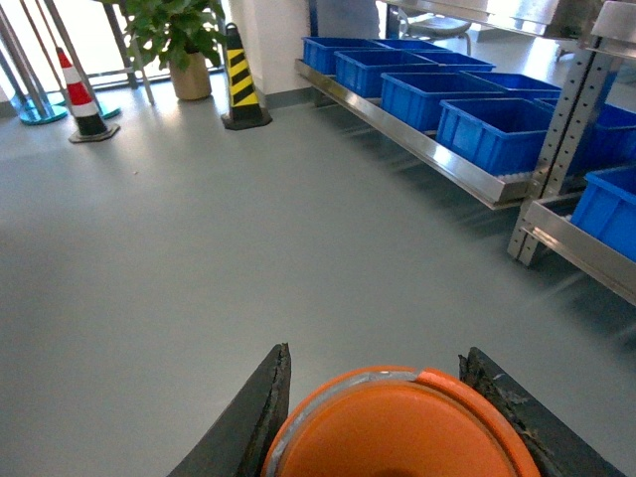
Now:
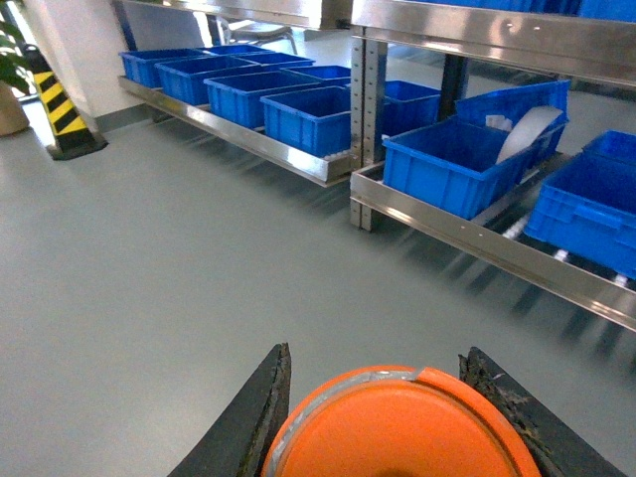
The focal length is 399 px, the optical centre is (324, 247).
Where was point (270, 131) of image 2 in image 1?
[442, 137]
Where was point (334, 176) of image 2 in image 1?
[505, 199]
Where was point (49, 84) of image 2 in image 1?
[237, 60]
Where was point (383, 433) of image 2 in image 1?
moved
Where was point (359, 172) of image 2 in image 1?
[541, 202]
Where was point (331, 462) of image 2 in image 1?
moved
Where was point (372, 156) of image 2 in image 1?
[558, 186]
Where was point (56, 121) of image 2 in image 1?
[235, 94]
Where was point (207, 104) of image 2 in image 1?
[377, 98]
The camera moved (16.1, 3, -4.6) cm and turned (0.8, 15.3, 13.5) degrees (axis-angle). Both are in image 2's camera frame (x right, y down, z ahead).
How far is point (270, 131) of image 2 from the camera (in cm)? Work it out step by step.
Match in image 1: (442, 137)
Lens distortion: small
Without the rotation = (442, 137) rotated by (-0.8, -15.3, -13.5) degrees = (306, 135)
Parallax in x = 306 - 270 = 36 px
Pixels from centre = 306 - 324 = -18 px
Depth = (focal length * move right - pixels from centre * move ahead) / parallax = (399 * 16.1 - (-18) * (-4.6)) / 36 = (6423.9 - 82.8) / 36 = 6341.1 / 36 = 176.1 cm
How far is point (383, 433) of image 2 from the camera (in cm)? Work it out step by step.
Match in image 1: it moved, so can't triangulate
Depth ≈ 6.8 cm
